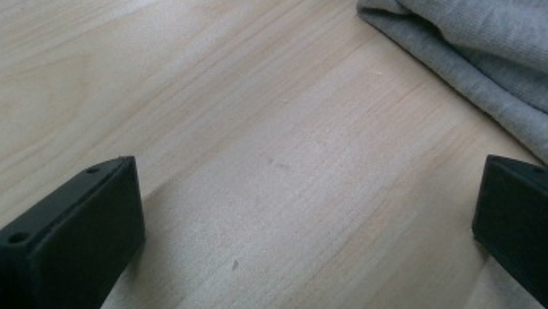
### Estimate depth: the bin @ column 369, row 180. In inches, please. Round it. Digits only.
Not in the image

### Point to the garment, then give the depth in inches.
column 507, row 29, 4 inches

